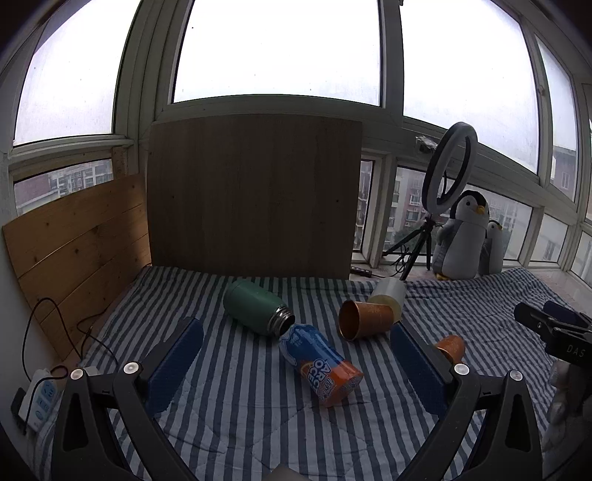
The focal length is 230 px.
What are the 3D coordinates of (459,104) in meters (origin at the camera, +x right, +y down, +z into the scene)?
(0.546, -0.494, 0.493)

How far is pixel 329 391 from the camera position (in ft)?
0.770

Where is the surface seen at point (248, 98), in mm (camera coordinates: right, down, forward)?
(-122, -387, 472)

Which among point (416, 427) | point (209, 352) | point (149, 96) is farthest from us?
point (149, 96)

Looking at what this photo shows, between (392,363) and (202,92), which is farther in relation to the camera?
(202,92)

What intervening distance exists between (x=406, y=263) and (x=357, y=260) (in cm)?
15.5

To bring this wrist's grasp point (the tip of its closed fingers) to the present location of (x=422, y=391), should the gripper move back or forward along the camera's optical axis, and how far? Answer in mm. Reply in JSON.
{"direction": "back", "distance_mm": 63}

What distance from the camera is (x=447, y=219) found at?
638 mm

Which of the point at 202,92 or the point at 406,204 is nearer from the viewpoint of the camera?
the point at 202,92

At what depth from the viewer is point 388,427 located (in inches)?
8.62

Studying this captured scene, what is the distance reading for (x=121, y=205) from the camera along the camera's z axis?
1.485ft

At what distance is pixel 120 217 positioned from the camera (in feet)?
1.471

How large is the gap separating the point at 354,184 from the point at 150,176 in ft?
1.742

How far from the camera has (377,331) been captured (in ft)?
1.210

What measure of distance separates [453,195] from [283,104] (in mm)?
517

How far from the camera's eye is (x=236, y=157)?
48.9 centimetres

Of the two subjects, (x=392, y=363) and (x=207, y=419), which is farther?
(x=392, y=363)

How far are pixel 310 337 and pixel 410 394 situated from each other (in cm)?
18.5

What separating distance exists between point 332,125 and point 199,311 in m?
0.505

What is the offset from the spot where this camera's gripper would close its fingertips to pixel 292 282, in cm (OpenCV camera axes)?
(-0.8, 3.8, 40.3)

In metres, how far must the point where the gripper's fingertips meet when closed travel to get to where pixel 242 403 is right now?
0.220

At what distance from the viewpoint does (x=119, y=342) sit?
296 millimetres

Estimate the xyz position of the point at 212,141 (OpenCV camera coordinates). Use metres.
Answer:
(-0.201, -0.264, 0.475)

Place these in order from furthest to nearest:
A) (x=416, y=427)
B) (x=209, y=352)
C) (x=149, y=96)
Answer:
1. (x=149, y=96)
2. (x=209, y=352)
3. (x=416, y=427)

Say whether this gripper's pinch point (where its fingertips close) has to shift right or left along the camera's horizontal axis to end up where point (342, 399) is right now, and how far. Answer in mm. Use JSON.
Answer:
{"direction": "right", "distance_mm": 65}

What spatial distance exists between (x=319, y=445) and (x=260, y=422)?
0.265 ft

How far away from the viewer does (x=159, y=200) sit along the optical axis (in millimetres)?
511
